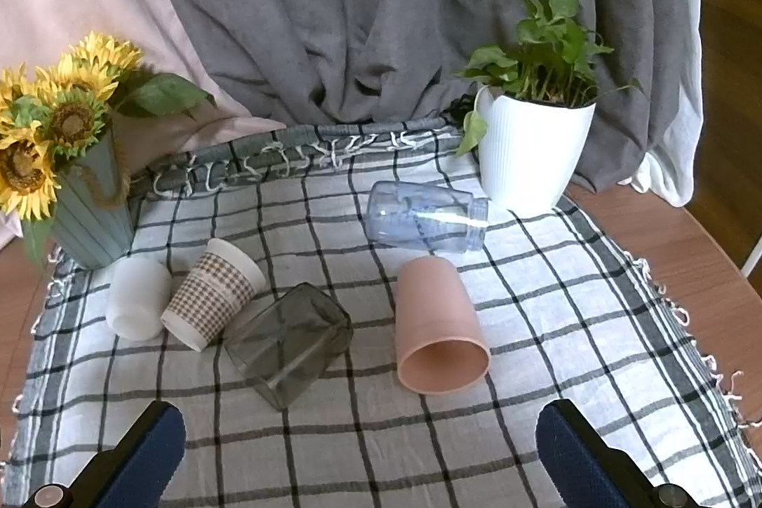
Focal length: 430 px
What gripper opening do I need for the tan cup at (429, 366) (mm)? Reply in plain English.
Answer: It measures about 66 millimetres.
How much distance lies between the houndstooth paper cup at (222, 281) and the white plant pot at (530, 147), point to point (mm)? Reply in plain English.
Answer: approx 349 millimetres
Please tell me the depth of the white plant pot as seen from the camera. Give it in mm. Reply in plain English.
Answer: 433 millimetres from the camera.
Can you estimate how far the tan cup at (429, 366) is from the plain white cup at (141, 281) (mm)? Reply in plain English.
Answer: About 288 millimetres.
